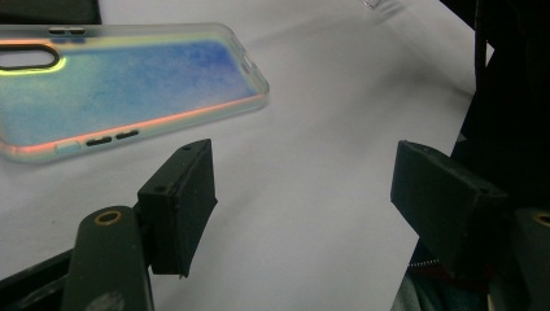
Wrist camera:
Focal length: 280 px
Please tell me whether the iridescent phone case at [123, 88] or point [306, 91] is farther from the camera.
Of the iridescent phone case at [123, 88] and point [306, 91], the camera is farther from point [306, 91].
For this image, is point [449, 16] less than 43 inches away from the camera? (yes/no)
Yes.
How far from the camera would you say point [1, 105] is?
In camera coordinates, point [1, 105] has a depth of 5.2 inches.
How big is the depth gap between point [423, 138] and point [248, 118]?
From the viewpoint, point [423, 138] is farther than point [248, 118] by approximately 3.1 inches.
